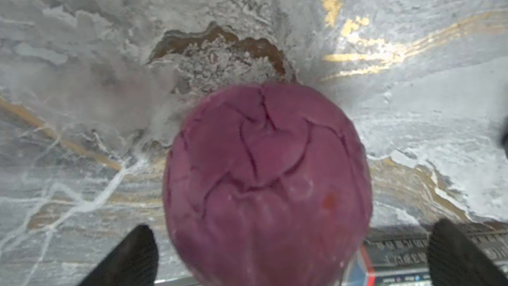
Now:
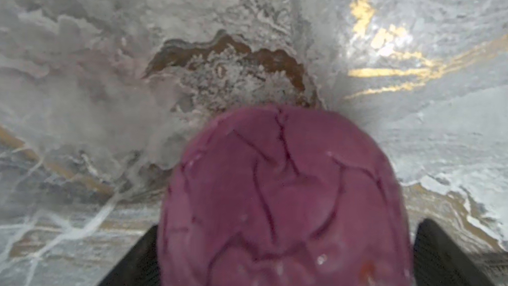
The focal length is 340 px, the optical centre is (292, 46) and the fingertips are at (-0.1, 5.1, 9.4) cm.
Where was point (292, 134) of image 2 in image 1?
[271, 101]
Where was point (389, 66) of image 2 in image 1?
[357, 51]
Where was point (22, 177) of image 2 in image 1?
[41, 154]
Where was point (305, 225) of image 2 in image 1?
[280, 165]
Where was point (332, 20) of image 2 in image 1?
[306, 13]
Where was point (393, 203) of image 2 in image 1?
[355, 156]
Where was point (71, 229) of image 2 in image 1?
[83, 202]
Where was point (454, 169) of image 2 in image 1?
[420, 144]
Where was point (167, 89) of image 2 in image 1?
[167, 73]
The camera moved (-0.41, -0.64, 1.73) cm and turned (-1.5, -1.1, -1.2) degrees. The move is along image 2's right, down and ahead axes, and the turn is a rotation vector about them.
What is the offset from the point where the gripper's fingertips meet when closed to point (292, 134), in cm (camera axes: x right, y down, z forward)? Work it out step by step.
In image 1: (271, 101)
Lens distortion: small
Without the rotation = (271, 101) rotated by (1.5, 1.1, 1.2) degrees = (277, 91)
Disparity in y = 91 - 134 = -43 px
Pixels from centre = 91 - 46 = 45 px
Depth = (focal length × move down - pixels from centre × move ahead) / disparity = (340 × (-0.64) - 45 × 1.73) / (-43) = (-217.6 - 77.85) / (-43) = -295.45 / (-43) = 6.9 cm
Right of the camera = (x - centre x) × depth / focal length = (292 - 292) × 6.9 / 340 = 0.0 cm
Down from the camera = (y - centre y) × depth / focal length = (134 - 46) × 6.9 / 340 = 1.8 cm
Offset = (right, down, depth) - fingertips = (0.0, 1.8, 6.9) - (-0.1, 5.1, 9.4) = (0.1, -3.3, -2.5) cm
Between the fingers? no
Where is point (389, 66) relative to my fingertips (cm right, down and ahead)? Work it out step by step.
In image 1: (357, 51)
Lens distortion: small
Without the rotation = (357, 51) rotated by (1.5, 1.1, 1.2) degrees = (364, 44)
Disparity in x = 364 - 389 = -25 px
Pixels from centre = 364 - 292 = 72 px
Depth = (focal length × move right - pixels from centre × move ahead) / disparity = (340 × (-0.41) - 72 × 1.73) / (-25) = (-139.4 - 124.56) / (-25) = -263.96 / (-25) = 10.6 cm
Right of the camera = (x - centre x) × depth / focal length = (389 - 292) × 10.6 / 340 = 3.0 cm
Down from the camera = (y - centre y) × depth / focal length = (66 - 46) × 10.6 / 340 = 0.6 cm
Offset = (right, down, depth) - fingertips = (3.0, 0.6, 10.6) - (-0.1, 5.1, 9.4) = (3.1, -4.5, 1.2) cm
Between the fingers? no
